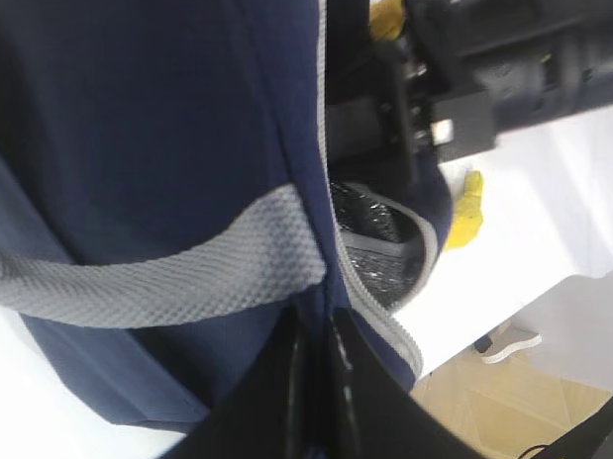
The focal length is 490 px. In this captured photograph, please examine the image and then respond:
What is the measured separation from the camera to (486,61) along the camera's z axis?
188mm

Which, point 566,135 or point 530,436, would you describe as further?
point 530,436

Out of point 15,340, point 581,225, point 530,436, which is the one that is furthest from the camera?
point 530,436

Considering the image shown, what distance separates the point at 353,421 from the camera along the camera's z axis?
0.072 meters

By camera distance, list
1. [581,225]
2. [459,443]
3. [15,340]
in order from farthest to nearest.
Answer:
[581,225] > [15,340] > [459,443]

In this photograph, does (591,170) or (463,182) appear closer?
(463,182)

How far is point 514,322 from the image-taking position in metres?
1.445

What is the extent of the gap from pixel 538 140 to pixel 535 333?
1.075 metres

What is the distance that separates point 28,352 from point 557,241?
46.7cm

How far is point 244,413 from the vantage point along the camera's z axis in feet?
0.245

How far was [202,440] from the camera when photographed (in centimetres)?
6.8

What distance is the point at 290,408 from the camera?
7.7cm

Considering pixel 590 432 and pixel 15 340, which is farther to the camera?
pixel 590 432

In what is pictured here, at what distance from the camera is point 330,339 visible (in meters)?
0.099

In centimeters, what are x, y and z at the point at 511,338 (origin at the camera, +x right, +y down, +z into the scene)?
(58.8, 31.3, 141.9)

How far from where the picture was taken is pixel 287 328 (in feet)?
0.336

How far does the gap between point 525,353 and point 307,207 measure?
5.391 feet

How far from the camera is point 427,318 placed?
41.6cm

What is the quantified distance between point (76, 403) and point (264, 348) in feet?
0.790

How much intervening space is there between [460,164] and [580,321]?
103.7 centimetres

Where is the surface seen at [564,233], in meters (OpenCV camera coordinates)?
(0.264, 0.004, 0.503)

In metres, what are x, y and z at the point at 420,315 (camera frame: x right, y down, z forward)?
(0.095, 0.072, 0.412)

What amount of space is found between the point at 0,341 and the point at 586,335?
1.368 m
